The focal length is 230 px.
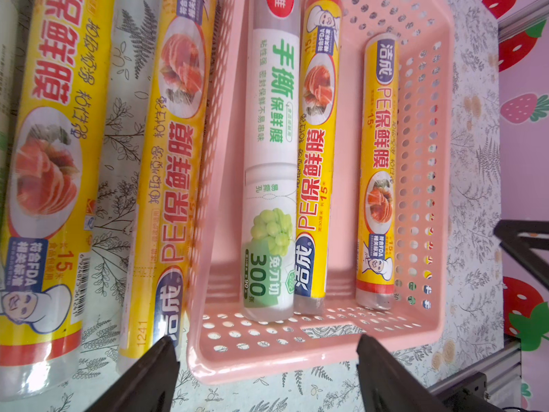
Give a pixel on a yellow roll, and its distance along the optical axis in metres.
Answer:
[316,160], 0.218 metres

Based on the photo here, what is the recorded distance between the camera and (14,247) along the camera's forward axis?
4.68 inches

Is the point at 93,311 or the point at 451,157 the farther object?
the point at 451,157

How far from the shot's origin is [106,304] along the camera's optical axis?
165mm

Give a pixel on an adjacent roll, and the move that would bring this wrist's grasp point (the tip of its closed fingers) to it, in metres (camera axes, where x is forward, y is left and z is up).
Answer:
(167, 179), offset (0.063, 0.072, 0.070)

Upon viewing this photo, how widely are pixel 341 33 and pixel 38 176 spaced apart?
27.4 cm

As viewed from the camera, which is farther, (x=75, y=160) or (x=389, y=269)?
(x=389, y=269)

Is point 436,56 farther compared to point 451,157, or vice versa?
point 451,157

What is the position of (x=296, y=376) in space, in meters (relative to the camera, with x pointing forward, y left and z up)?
(0.241, -0.023, -0.170)

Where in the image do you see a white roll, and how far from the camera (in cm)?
(269,179), 18.5 cm

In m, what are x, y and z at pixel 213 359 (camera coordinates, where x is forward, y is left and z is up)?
(0.125, 0.034, -0.080)

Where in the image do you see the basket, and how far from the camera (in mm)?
(419, 142), 276 mm

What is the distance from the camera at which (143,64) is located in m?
0.186

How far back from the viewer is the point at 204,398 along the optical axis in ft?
0.638

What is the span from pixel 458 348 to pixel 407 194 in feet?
1.068

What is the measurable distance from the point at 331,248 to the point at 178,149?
0.190m

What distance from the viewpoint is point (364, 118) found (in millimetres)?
287

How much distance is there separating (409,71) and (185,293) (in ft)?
1.135

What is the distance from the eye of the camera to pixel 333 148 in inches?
9.00

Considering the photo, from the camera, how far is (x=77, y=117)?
0.442ft

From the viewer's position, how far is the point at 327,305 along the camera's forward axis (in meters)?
0.248
